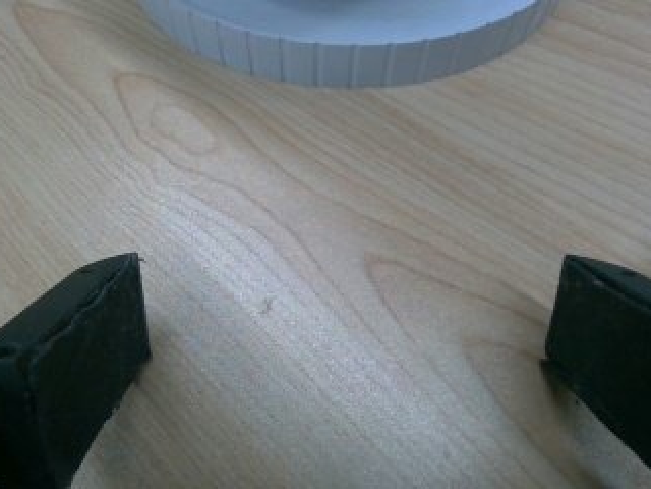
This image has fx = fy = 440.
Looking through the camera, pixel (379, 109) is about 13.1 cm away.
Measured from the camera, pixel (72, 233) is 10.9 cm away.
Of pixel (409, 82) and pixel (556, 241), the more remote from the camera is pixel (409, 82).
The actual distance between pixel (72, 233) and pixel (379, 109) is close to 9.1 cm.
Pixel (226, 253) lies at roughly 10.7 cm from the camera.
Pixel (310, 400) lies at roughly 9.2 cm from the camera.
